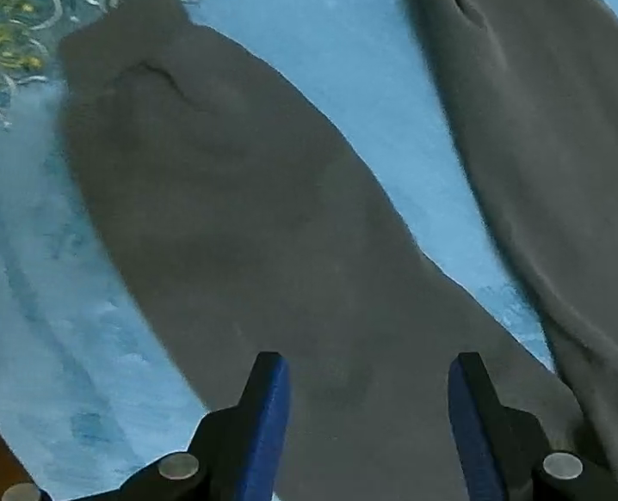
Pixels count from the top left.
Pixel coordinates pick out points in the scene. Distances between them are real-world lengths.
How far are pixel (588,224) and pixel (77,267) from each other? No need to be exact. I get 0.34 m.
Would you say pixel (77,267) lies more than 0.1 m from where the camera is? yes
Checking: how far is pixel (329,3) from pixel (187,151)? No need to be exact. Roughly 0.13 m.
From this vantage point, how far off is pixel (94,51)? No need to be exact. The camera is 0.31 m from pixel (94,51).
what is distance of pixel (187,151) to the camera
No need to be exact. It's roughly 0.31 m from the lens.
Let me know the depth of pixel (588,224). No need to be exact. The camera is 0.32 m from pixel (588,224).
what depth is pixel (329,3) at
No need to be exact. 0.32 m.
